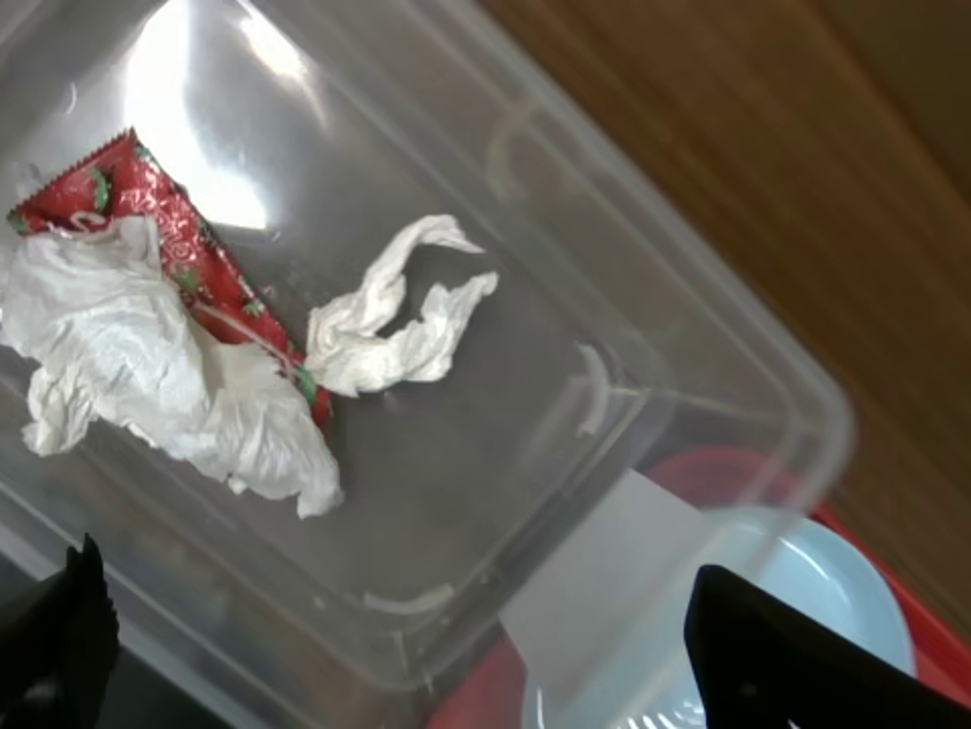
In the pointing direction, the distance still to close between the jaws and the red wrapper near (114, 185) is 17.2 cm.
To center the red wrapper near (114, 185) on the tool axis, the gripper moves 10.5 cm left and 2.6 cm up.
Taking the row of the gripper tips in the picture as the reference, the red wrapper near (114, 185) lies above it.
